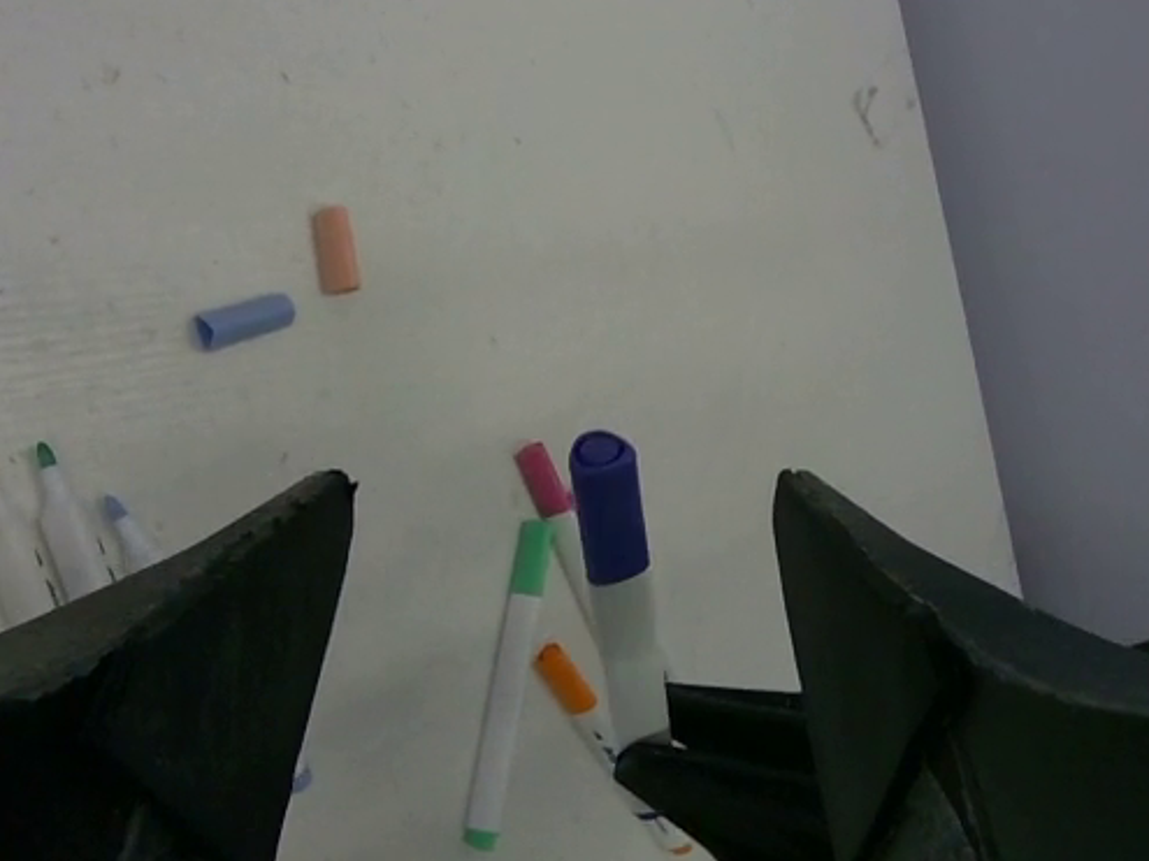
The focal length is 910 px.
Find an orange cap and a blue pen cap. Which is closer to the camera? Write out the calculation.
Orange cap: pixel (553, 664), depth ≈ 37.2 cm
Blue pen cap: pixel (604, 465), depth ≈ 15.8 cm
Comparison: 15.8 < 37.2
Closer: blue pen cap
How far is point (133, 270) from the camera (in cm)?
28.4
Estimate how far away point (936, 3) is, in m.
0.738
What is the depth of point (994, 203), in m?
0.728
